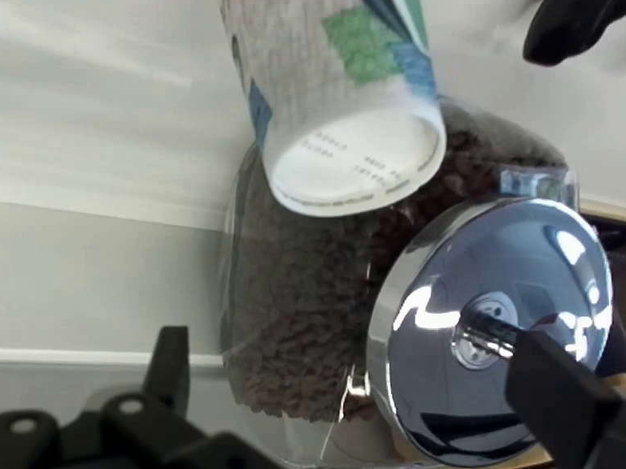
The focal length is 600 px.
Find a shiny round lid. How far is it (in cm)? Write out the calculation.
Position in the image: (502, 260)
Edge pixels: (402, 430), (575, 213)
Size in the image = √((575 - 402)² + (430 - 213)²) = 278 px
Real size ≈ 12.5 cm
Depth = focal length · real size / size in the image = 600 · 12.5 / 278 = 27.0 cm
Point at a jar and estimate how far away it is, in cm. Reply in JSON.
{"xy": [307, 264], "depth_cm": 29.1}
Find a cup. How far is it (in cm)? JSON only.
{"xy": [369, 110], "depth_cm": 17.3}
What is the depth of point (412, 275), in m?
0.251
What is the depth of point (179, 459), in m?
0.092
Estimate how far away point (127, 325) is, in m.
0.396
